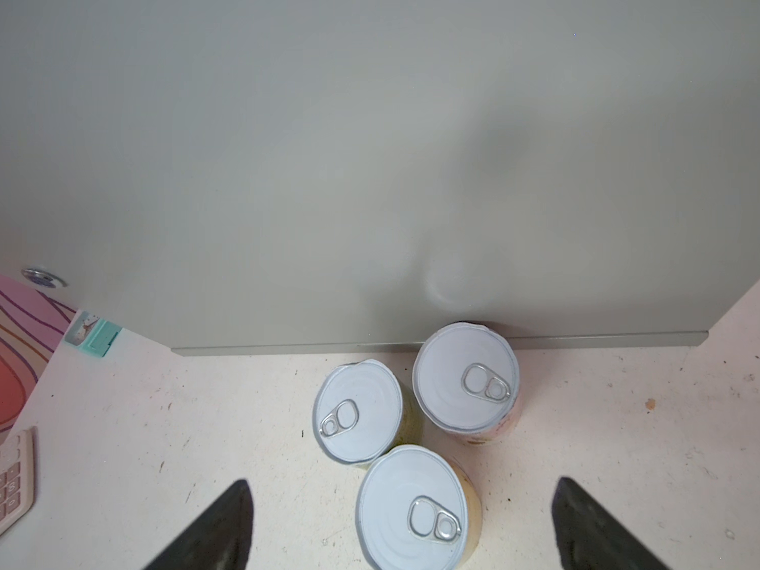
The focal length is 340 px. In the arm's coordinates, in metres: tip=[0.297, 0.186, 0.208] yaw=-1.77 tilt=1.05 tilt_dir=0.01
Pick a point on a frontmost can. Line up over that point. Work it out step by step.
Frontmost can: pixel (418, 503)
Going straight down, the gripper lands at: (481, 512)
Offset right in the picture ~ -0.034 m
Offset up in the picture ~ 0.005 m
Picture right, in the arm's axes = (cos(yaw), sin(yaw)) = (cos(-1.77), sin(-1.77)) = (-0.198, -0.980)
Picture up, in the arm's axes = (-sin(yaw), cos(yaw)) = (0.980, -0.198)
Move = offset right * picture right + offset up * picture up = -0.034 * (-0.198, -0.980) + 0.005 * (0.980, -0.198) = (0.012, 0.032) m
Goal = tip + move = (0.297, 0.186) + (0.012, 0.032) = (0.309, 0.218) m
Distance to move = sqrt(0.012**2 + 0.032**2) = 0.034 m
Lined up before moving (within 0.02 m)? 0.034 >= 0.02, so no
